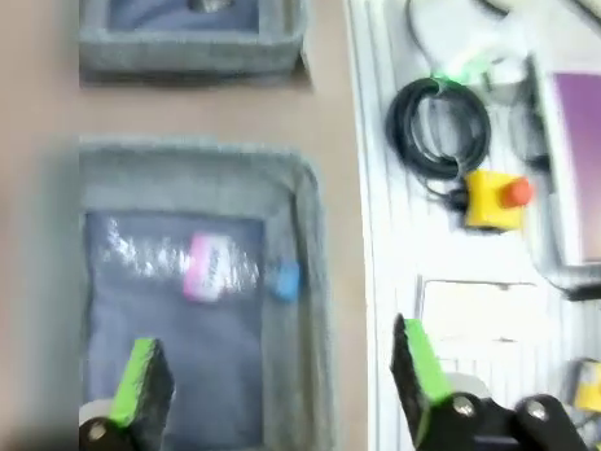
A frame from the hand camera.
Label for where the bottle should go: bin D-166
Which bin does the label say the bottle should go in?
Bin D-166

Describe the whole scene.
A clear plastic bottle with a pink label and a blue cap lies in a grey bin, and part of another grey bin shows above it. To the right, a coiled black cable and a yellow box with a red button sit on a pale ridged surface. Two dark gripper fingers with bright green pads reach in from the bottom.

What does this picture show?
It shows a robot gripper's view over a grey bin holding a bottle, beside a pale work surface with a coiled cable and a yellow box with a red button.

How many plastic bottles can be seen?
There is one plastic bottle.

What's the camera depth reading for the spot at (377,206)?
24.4 inches.

